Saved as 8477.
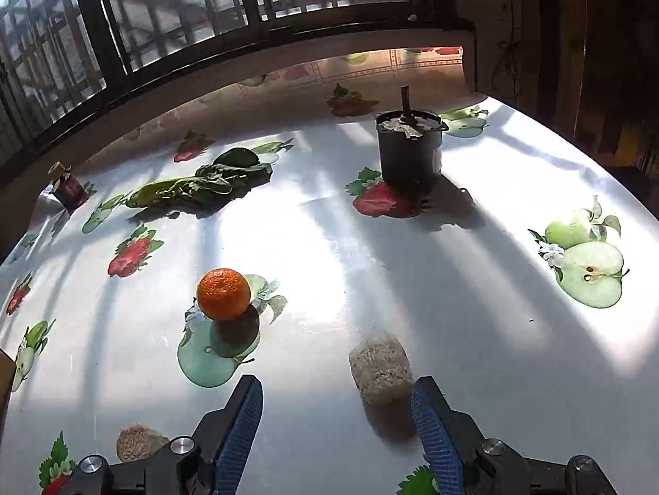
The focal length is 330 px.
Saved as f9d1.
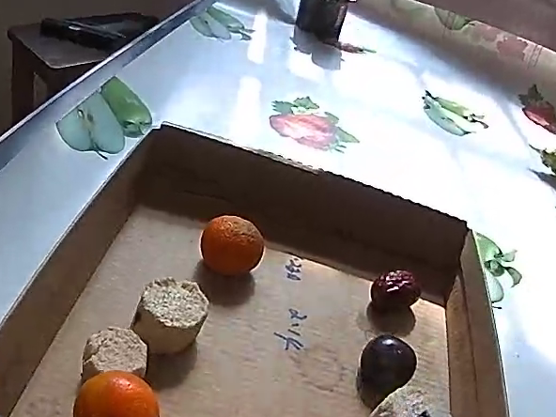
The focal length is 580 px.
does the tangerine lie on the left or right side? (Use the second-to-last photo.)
left

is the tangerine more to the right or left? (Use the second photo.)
left

